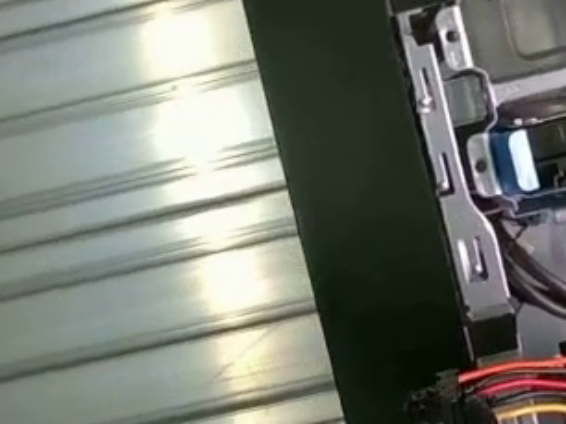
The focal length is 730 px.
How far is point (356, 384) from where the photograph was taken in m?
0.19

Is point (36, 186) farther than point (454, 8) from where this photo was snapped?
Yes

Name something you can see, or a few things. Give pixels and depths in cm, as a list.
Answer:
- metal drive cage [552,19]: 32.7 cm

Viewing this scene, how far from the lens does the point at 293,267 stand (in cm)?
36.7

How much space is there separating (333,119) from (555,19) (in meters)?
0.20

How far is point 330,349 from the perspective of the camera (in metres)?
0.19

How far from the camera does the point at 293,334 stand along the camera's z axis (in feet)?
1.22

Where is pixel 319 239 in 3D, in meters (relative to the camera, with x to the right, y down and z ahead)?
(0.009, 0.007, 0.186)

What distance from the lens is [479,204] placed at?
201 millimetres

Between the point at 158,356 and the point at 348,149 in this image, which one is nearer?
the point at 348,149

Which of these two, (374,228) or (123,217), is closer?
(374,228)

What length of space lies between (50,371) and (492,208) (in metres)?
0.27

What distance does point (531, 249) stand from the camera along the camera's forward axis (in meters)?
0.34

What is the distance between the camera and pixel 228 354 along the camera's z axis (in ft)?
1.24

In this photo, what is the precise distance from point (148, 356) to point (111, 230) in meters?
0.07

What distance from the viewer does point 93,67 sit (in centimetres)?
36.7

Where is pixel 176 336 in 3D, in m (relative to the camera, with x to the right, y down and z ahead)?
(-0.051, 0.060, 0.379)

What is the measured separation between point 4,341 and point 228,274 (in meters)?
0.12
